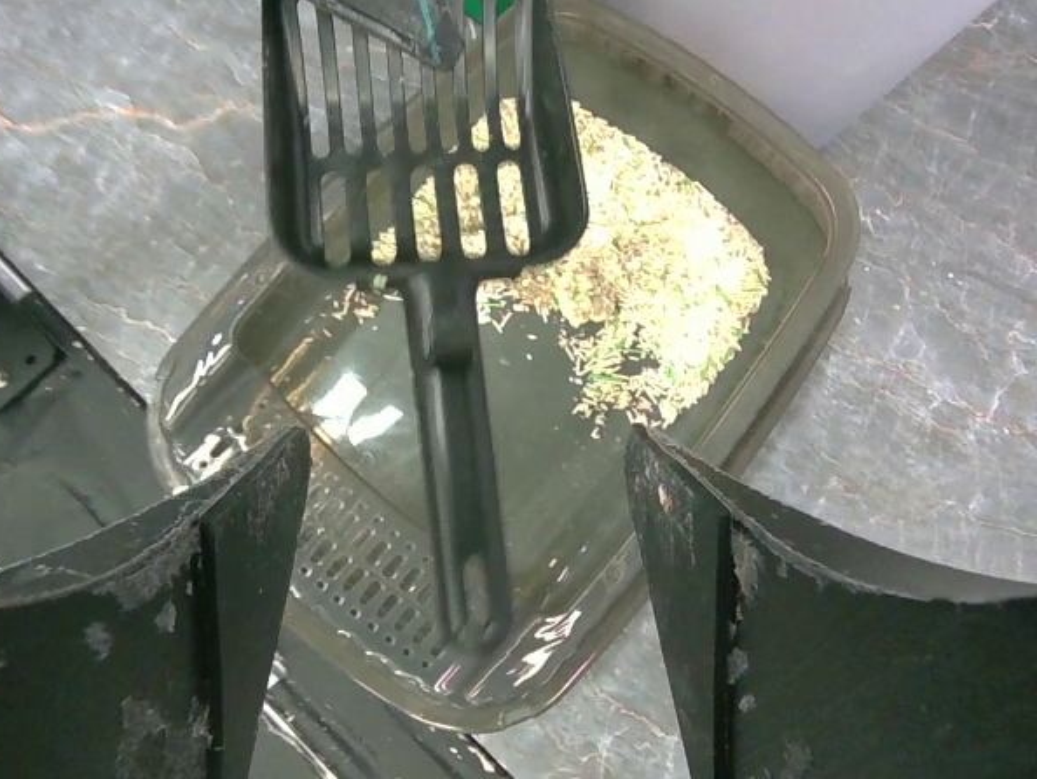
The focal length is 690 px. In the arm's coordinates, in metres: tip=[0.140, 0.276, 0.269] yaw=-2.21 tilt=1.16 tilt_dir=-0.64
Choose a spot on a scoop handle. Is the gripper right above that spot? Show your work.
Scoop handle: at (456, 439)
Spot straight below the gripper: (466, 470)
Error right in the picture: about -0.002 m
Error up in the picture: about 0.008 m
Picture right, in the arm's axes = (cos(yaw), sin(yaw)) = (cos(-2.21), sin(-2.21)) = (-0.597, -0.803)
Picture up, in the arm's axes = (-sin(yaw), cos(yaw)) = (0.803, -0.597)
Move = error right * picture right + error up * picture up = -0.002 * (-0.597, -0.803) + 0.008 * (0.803, -0.597) = (0.008, -0.003) m
Goal = tip + move = (0.140, 0.276) + (0.008, -0.003) = (0.148, 0.273) m
Length of the move = sqrt(0.008^2 + (-0.003)^2) = 0.009 m
Lined up (within 0.02 m)? 0.009 < 0.02, so yes
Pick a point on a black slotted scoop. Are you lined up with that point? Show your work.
Black slotted scoop: at (510, 70)
Spot straight below the gripper: (466, 470)
Error right in the picture: about 0.017 m
Error up in the picture: about 0.146 m
Picture right, in the arm's axes = (cos(yaw), sin(yaw)) = (cos(-2.21), sin(-2.21)) = (-0.597, -0.803)
Picture up, in the arm's axes = (-sin(yaw), cos(yaw)) = (0.803, -0.597)
Move = error right * picture right + error up * picture up = 0.017 * (-0.597, -0.803) + 0.146 * (0.803, -0.597) = (0.107, -0.101) m
Goal = tip + move = (0.140, 0.276) + (0.107, -0.101) = (0.247, 0.175) m
Length of the move = sqrt(0.107^2 + (-0.101)^2) = 0.147 m
Lined up (within 0.02 m)? 0.147 >= 0.02, so no
